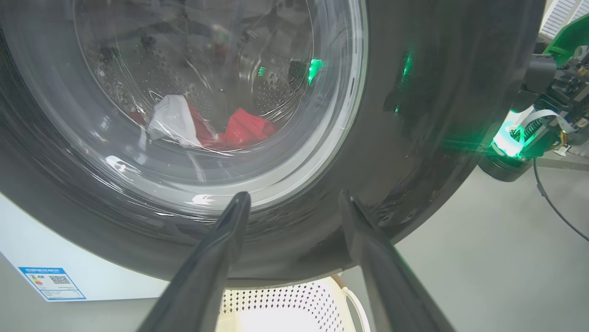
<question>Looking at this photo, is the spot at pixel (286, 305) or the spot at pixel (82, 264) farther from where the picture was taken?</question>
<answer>the spot at pixel (286, 305)</answer>
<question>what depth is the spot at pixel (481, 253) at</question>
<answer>around 0.769 m</answer>
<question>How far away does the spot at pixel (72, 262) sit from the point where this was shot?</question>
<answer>around 0.351 m</answer>
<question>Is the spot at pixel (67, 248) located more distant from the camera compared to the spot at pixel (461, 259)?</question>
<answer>no</answer>
